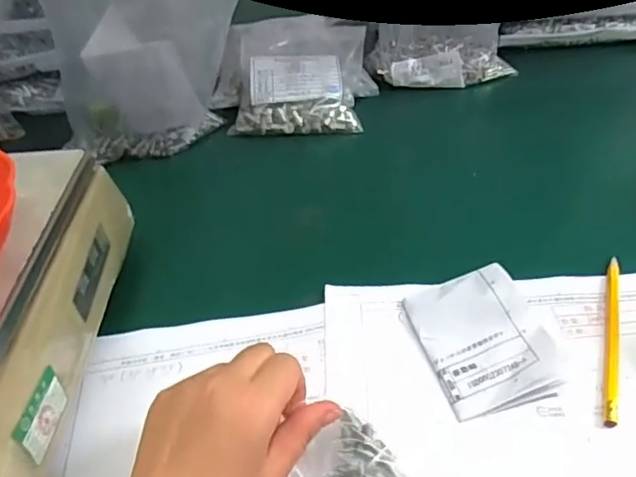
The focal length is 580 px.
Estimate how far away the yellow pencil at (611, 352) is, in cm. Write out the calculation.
Opposite edges: (612, 257), (611, 426)
Physical size parallel to the image plane ≈ 11.6 cm
Size in pixels = sqrt((612 - 611)^2 + (426 - 257)^2) = 169 px
Distance = focal length * physical size / size in pixels = 580 * 11.6 / 169 = 39.8 cm
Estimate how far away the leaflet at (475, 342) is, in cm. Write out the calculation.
Opposite edges: (456, 277), (516, 403)
Physical size parallel to the image plane ≈ 9.4 cm
Size in pixels = sqrt((516 - 456)^2 + (403 - 277)^2) = 140 px
Distance = focal length * physical size / size in pixels = 580 * 9.4 / 140 = 38.9 cm
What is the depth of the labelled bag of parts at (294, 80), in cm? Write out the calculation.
Opposite edges: (240, 86), (376, 86)
Physical size parallel to the image plane ≈ 15.8 cm
Size in pixels = 376 - 240 = 136 px
Distance = focal length * physical size / size in pixels = 580 * 15.8 / 136 = 67.4 cm
